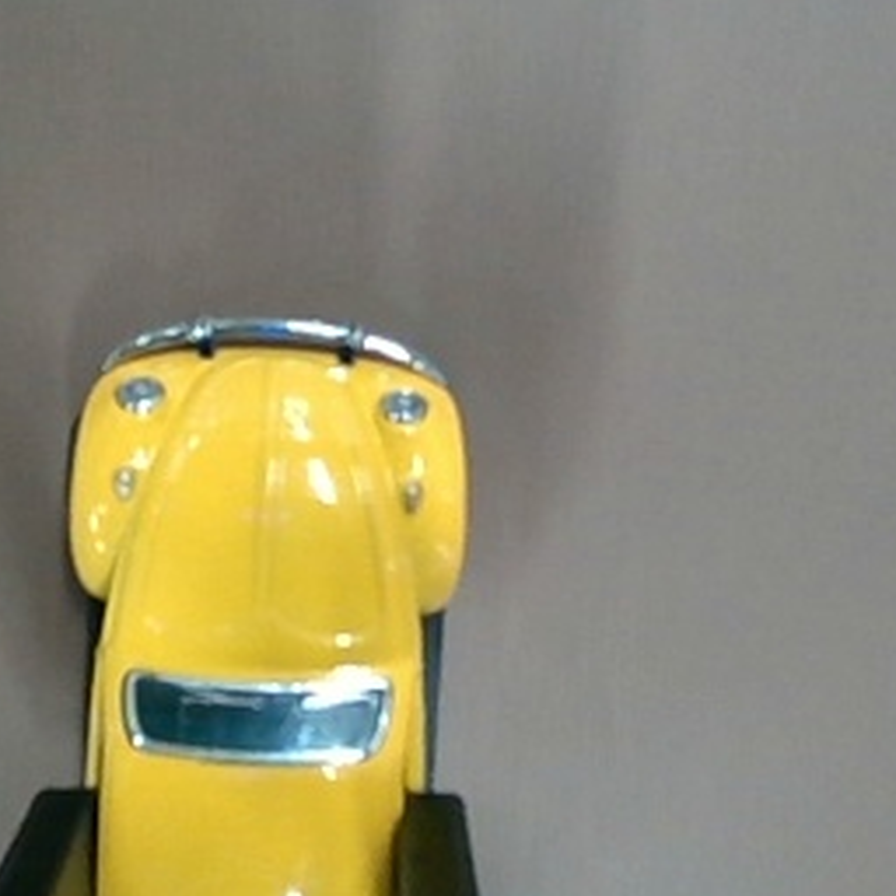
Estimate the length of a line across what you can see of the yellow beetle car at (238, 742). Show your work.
Real size ≈ 3.8 cm
Endpoints: (89, 742), (428, 742)
Size in pixels = 428 − 89 = 339 px
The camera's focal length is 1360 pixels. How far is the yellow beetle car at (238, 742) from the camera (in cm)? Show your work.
Depth = focal length × real size / size in pixels = 1360 × 3.8 / 339 = 15.2 cm
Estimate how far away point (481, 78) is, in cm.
16.7
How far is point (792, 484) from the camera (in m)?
0.18
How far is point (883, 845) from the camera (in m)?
0.19
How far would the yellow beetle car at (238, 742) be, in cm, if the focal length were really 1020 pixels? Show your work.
Depth = focal length × real size / size in pixels = 1020 × 3.8 / 339 = 11.4 cm
